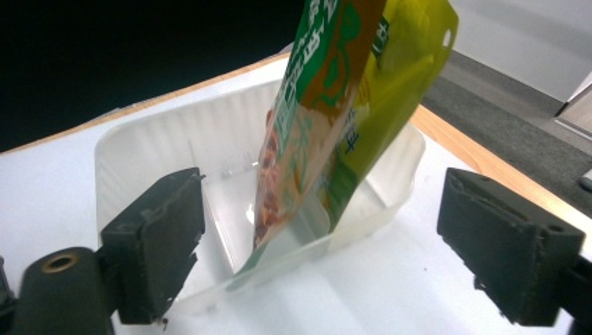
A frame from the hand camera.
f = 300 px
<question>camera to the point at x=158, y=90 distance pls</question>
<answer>around 126.9 centimetres</answer>
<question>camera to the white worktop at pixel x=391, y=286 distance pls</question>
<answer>around 25.0 centimetres</answer>
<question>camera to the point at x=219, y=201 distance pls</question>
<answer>around 30.7 centimetres</answer>
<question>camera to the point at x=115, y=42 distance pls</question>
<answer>around 103.9 centimetres</answer>
